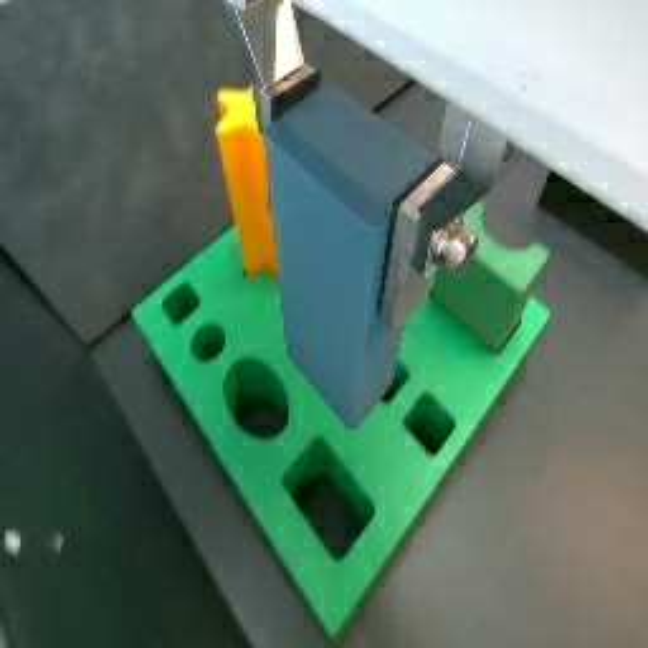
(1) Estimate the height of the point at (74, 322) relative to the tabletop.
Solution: 20 mm
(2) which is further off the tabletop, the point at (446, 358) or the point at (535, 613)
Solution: The point at (446, 358)
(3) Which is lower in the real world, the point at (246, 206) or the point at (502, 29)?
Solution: The point at (246, 206)
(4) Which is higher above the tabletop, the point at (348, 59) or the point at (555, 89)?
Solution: The point at (555, 89)
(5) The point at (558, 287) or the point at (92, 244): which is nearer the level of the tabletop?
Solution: The point at (558, 287)
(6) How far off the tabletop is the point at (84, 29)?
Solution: 137 mm
